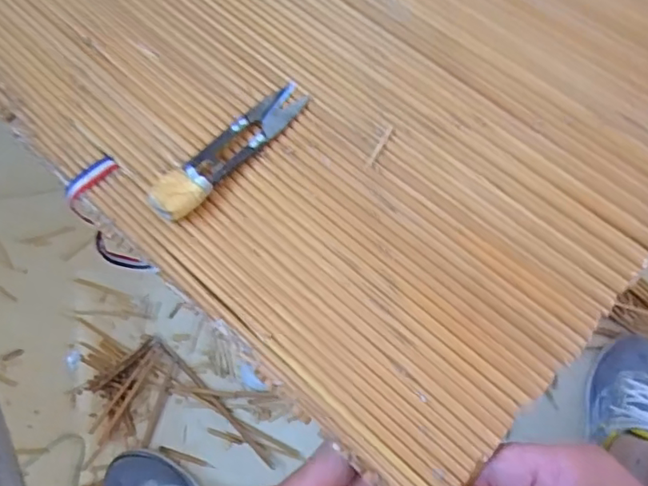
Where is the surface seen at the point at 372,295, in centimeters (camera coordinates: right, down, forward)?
(2.4, 2.6, 27.2)

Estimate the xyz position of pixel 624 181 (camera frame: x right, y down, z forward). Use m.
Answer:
(0.151, -0.031, 0.280)

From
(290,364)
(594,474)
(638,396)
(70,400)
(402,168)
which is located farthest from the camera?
(70,400)

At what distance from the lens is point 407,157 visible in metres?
0.295

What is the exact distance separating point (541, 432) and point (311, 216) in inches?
20.55

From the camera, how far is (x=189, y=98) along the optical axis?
31.7cm

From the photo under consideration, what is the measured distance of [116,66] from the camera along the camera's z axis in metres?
0.329

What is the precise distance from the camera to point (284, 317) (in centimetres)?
27.0

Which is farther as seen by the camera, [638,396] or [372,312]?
[638,396]

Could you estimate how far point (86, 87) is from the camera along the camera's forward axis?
0.322 m

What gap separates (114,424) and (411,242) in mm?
550

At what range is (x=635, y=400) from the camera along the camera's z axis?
2.013 feet

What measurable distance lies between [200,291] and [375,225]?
9.5cm

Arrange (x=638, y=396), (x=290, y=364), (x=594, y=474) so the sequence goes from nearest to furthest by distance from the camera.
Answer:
(x=594, y=474) < (x=290, y=364) < (x=638, y=396)

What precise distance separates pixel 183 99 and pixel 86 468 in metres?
0.542

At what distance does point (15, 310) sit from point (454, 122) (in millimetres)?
676

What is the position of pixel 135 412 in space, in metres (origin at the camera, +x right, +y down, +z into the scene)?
(-0.235, 0.211, 0.691)

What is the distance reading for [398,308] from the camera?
269 millimetres

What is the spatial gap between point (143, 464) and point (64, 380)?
0.161 m

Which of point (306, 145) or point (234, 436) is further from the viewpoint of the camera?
point (234, 436)

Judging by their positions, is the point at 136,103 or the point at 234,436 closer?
the point at 136,103

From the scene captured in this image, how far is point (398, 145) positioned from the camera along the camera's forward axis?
29.8 cm

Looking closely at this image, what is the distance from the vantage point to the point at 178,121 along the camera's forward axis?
1.023 ft
